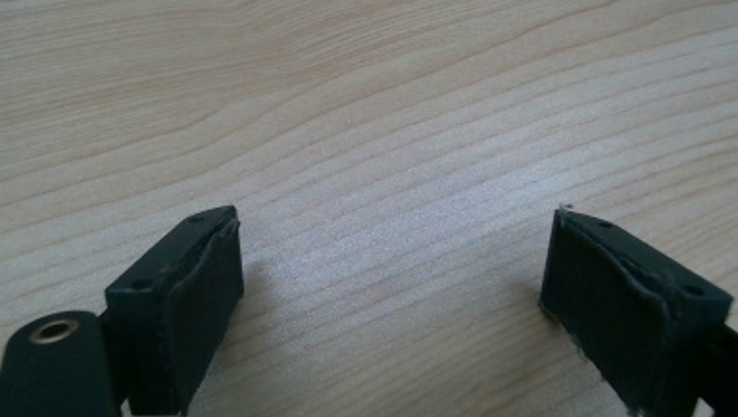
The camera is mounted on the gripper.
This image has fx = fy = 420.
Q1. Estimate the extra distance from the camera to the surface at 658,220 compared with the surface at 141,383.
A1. Depth-wise, the surface at 658,220 exceeds the surface at 141,383 by 0.064 metres.

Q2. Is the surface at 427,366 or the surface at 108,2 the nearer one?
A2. From the camera's viewpoint, the closer of the surface at 427,366 and the surface at 108,2 is the surface at 427,366.

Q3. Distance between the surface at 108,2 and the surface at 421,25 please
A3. The actual distance between the surface at 108,2 and the surface at 421,25 is close to 0.120 metres.

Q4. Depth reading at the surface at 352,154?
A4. The camera's distance to the surface at 352,154 comes out to 0.131 metres.

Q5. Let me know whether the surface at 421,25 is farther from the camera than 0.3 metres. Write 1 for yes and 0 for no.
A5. 0

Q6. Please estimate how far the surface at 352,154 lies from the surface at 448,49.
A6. The direct distance between the surface at 352,154 and the surface at 448,49 works out to 0.058 metres.

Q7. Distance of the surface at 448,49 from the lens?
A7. The distance between the lens and the surface at 448,49 is 0.154 metres.

